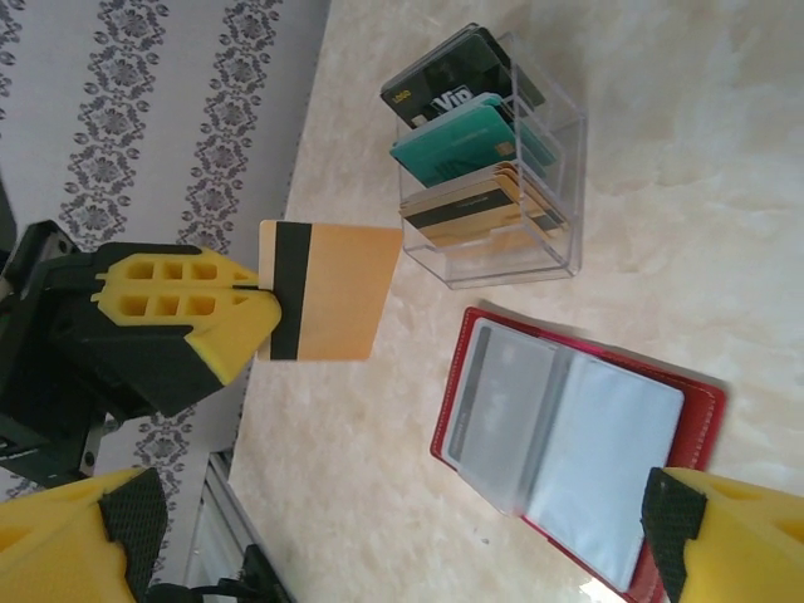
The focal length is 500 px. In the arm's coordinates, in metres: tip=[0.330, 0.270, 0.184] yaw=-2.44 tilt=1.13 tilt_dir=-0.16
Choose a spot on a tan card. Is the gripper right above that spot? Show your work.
Tan card: pixel (341, 293)
Going straight down, the gripper lands at: (760, 474)
Error right in the picture ≈ -0.092 m
Error up in the picture ≈ 0.072 m
Picture right, in the arm's axes = (cos(yaw), sin(yaw)) = (cos(-2.44), sin(-2.44)) = (-0.764, -0.645)
Picture up, in the arm's axes = (-sin(yaw), cos(yaw)) = (0.645, -0.764)
Move = error right × picture right + error up × picture up = -0.092 × (-0.764, -0.645) + 0.072 × (0.645, -0.764) = (0.117, 0.004) m
New position = tip + move = (0.330, 0.270) + (0.117, 0.004) = (0.447, 0.274) m
Length of the move = √(0.117² + 0.004²) = 0.117 m
Lined up (within 0.02 m)? 0.117 ≥ 0.02, so no
